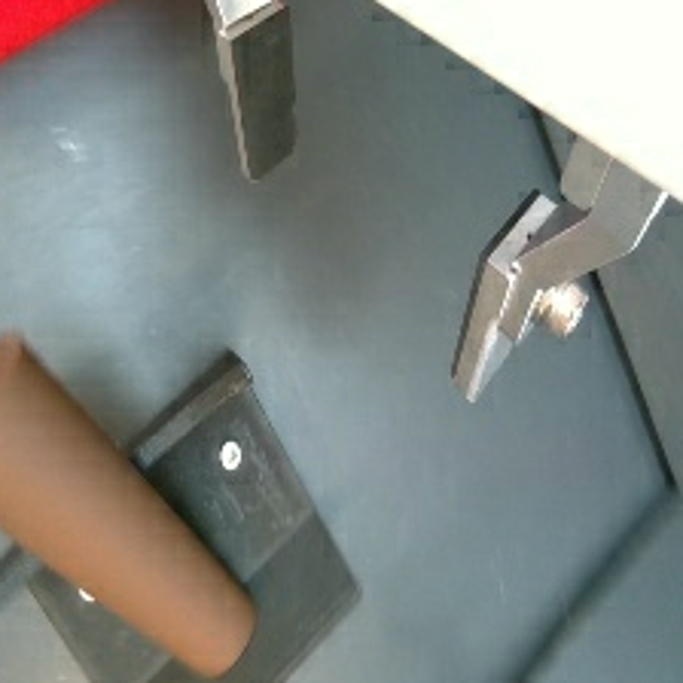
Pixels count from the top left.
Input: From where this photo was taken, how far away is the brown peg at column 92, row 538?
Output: Looks like 14.6 cm.
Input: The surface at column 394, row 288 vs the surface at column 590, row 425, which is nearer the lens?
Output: The nearer one is the surface at column 394, row 288.
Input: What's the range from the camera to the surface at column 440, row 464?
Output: The depth is 27.6 cm.
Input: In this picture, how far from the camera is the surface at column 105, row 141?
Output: It's 22.1 cm away.
